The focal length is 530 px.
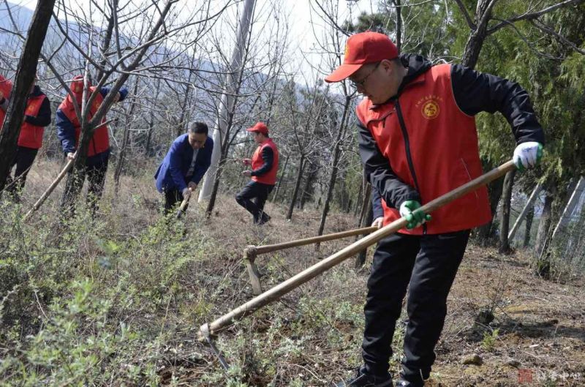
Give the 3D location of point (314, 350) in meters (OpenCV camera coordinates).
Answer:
(0.14, 1.01, 3.41)

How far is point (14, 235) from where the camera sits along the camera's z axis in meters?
3.31

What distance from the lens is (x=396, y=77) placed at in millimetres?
2812

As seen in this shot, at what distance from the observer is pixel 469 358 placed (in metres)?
3.41

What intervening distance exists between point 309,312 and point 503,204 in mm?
6758

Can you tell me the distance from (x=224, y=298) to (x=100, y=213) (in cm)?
139

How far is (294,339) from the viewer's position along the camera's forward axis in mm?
3668

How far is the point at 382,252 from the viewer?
9.63 ft

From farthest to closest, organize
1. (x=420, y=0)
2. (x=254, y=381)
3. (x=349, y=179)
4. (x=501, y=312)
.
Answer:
1. (x=349, y=179)
2. (x=420, y=0)
3. (x=501, y=312)
4. (x=254, y=381)

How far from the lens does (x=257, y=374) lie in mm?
2920

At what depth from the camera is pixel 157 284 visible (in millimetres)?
3748

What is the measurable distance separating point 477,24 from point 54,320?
11.8ft

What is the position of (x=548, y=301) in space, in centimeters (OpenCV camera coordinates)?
(253, 106, 524)

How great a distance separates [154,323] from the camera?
129 inches

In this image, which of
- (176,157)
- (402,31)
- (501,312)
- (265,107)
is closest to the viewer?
(501,312)

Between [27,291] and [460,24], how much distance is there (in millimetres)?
7616

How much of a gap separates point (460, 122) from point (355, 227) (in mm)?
10159

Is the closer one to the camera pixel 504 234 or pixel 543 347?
pixel 543 347

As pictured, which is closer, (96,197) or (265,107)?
(96,197)

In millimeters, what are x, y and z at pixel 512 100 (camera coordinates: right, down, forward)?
(1084, -457, 2604)

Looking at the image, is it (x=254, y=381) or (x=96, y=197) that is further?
(x=96, y=197)

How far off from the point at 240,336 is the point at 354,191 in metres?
18.5

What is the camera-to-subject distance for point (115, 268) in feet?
11.1
